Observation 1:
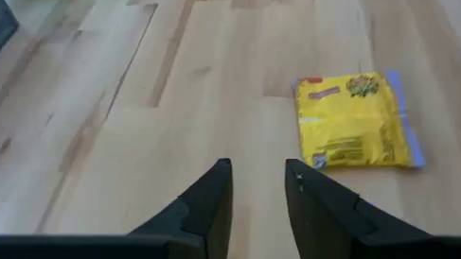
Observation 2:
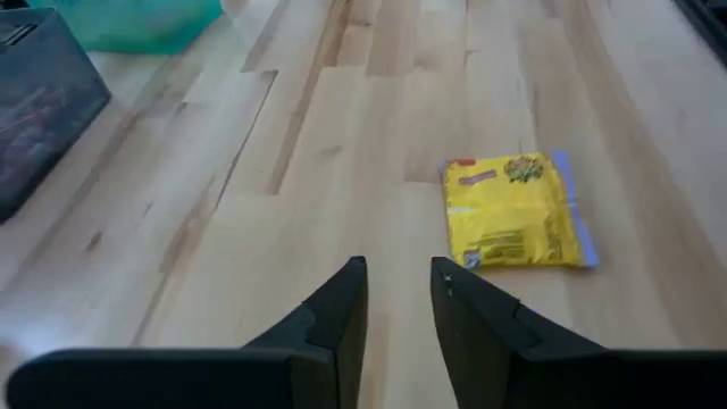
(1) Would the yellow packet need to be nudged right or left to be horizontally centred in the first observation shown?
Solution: Left
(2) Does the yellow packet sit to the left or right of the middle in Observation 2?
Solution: Right
